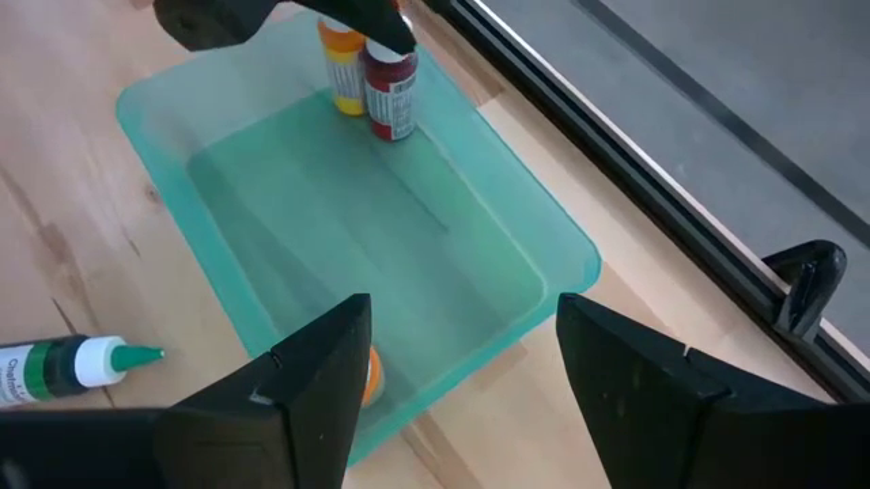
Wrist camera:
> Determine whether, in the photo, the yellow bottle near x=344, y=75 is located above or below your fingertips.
above
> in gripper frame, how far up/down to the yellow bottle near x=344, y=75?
5.8 cm up
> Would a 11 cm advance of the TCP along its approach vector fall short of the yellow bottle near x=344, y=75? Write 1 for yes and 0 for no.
1
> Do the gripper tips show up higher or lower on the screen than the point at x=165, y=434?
higher
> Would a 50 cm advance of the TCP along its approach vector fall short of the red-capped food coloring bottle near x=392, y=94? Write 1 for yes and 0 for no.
0
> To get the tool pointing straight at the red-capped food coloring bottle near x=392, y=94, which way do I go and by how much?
3.9 cm left and 4.6 cm up
